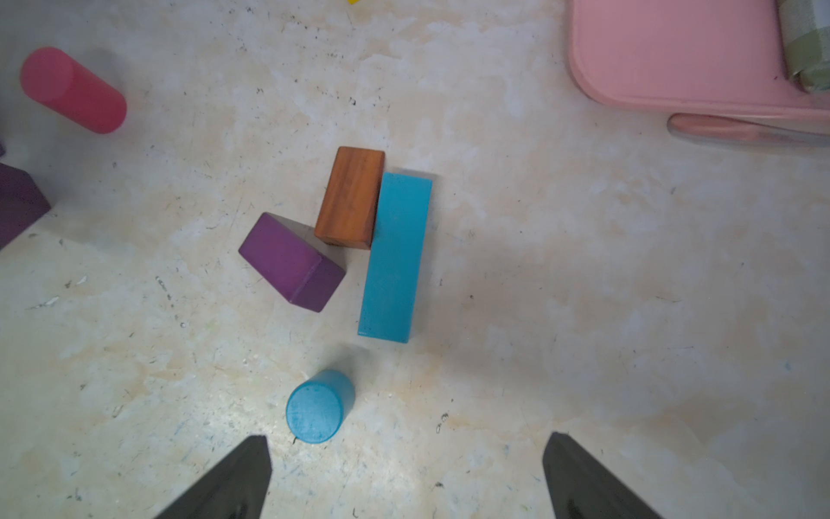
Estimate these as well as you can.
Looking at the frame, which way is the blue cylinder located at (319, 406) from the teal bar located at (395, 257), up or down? down
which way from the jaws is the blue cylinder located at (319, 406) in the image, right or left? left
